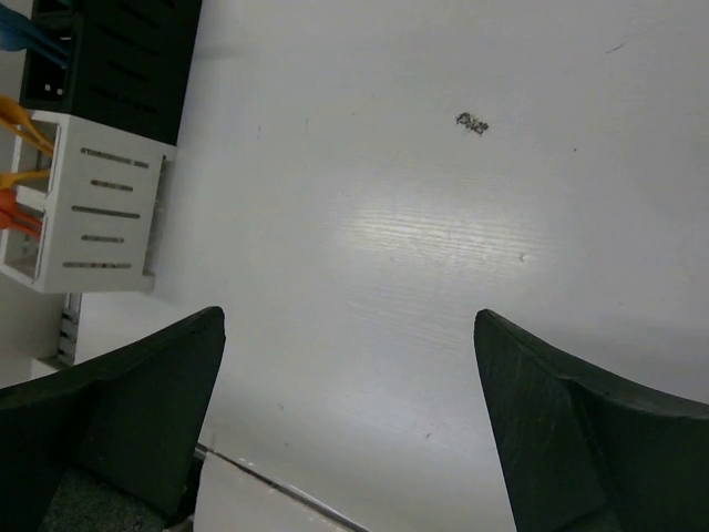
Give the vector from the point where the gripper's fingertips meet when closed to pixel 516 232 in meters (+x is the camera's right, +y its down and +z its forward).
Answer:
(0.129, -0.044, 0.202)

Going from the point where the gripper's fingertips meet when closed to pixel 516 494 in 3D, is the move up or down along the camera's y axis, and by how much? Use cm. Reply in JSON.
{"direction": "down", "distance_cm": 3.9}

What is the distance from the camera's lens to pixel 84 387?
0.080 meters

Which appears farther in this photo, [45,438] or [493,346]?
[493,346]

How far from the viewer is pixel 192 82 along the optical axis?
0.538m

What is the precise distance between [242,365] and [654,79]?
461 millimetres

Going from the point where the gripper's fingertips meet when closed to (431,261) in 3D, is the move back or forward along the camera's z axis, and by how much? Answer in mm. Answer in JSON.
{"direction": "forward", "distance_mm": 236}

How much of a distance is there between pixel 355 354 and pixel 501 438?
305mm

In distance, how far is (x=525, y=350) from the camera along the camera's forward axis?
102mm

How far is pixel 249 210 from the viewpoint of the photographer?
488 mm

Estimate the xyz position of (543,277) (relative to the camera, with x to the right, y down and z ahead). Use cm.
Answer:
(14.1, 1.2, 34.1)

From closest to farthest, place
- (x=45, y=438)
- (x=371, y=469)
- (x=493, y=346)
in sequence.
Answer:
(x=45, y=438)
(x=493, y=346)
(x=371, y=469)

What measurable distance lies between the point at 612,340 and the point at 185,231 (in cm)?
46.9

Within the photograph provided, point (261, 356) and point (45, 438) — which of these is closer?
point (45, 438)

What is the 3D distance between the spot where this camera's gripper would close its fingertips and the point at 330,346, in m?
0.291

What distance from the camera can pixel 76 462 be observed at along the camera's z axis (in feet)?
0.242

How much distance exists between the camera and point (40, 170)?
49.5 cm

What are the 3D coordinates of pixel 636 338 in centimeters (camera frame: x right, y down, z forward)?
(19.6, 5.4, 31.0)

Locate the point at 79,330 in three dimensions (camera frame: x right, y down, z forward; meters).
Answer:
(-0.425, 0.101, 0.642)

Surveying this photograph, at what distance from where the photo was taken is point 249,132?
49.1 centimetres

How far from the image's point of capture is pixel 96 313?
2.038ft

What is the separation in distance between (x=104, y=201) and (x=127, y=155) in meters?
0.058

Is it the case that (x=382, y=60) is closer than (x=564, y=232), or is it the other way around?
(x=564, y=232)

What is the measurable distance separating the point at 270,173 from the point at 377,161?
13.0 centimetres

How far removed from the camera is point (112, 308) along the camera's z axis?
23.77 inches

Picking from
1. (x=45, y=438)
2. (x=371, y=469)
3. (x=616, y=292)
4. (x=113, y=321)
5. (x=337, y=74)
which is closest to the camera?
(x=45, y=438)

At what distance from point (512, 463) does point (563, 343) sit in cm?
25.0
